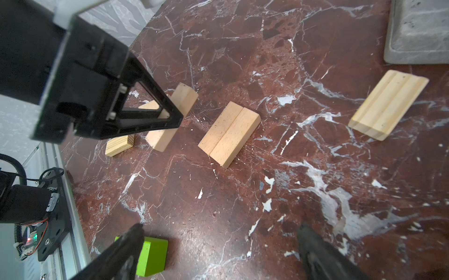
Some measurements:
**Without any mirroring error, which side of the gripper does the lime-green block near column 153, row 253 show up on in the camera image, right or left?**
Left.

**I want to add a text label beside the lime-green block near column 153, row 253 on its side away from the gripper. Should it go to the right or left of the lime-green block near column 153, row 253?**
Left.

